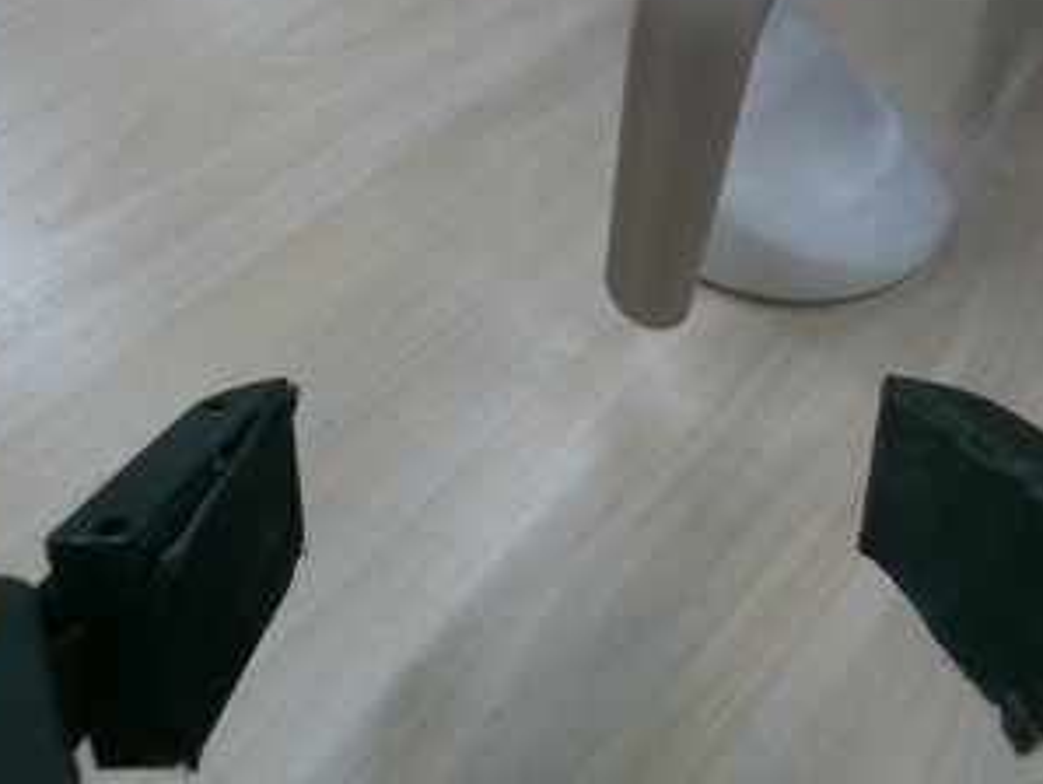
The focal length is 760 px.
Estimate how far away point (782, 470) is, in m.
0.151
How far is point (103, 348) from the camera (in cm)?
17.6
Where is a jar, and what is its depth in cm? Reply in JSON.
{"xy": [852, 208], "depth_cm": 17.8}
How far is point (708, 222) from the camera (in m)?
0.126
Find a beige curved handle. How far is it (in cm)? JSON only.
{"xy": [677, 138], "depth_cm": 11.3}
